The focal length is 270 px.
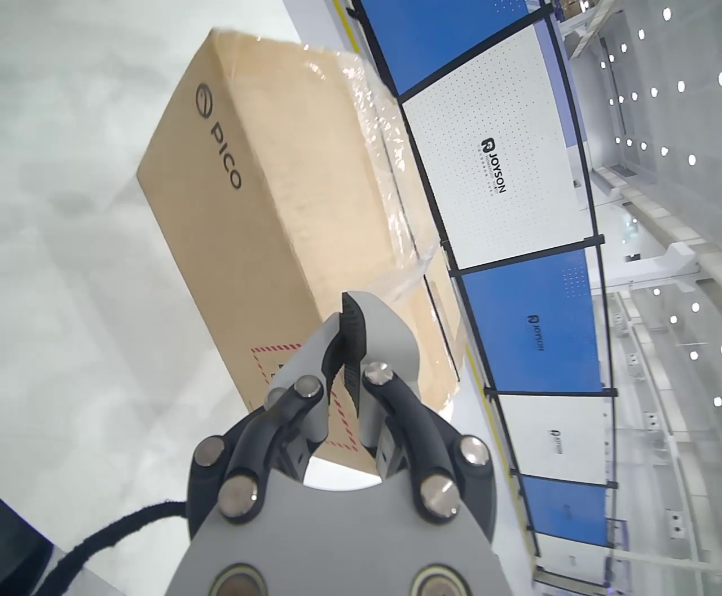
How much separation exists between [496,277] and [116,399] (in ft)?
8.715

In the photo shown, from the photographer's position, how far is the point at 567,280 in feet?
6.990

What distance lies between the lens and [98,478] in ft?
0.646

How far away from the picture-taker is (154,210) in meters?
0.248

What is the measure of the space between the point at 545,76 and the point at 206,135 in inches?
92.35

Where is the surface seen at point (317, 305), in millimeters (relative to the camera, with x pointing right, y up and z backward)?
(-26, -6, -177)

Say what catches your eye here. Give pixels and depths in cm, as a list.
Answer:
- red-framed label [271,360]: 22.6 cm

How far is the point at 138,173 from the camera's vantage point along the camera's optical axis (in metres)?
0.240

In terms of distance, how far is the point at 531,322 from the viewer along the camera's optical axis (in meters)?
2.448

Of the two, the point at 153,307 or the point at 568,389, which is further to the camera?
the point at 568,389

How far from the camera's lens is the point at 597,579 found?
11.526 ft

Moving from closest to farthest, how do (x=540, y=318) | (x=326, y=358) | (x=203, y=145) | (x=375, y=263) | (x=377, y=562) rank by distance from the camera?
(x=377, y=562) < (x=326, y=358) < (x=203, y=145) < (x=375, y=263) < (x=540, y=318)

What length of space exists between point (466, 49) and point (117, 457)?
2.533 metres

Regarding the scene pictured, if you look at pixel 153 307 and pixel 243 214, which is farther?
pixel 153 307

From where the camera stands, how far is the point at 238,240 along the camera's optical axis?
191 mm

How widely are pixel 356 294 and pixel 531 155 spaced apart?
2373mm

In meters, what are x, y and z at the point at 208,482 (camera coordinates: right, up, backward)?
(-0.035, -0.044, -0.063)

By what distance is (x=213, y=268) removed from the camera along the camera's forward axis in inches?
8.78
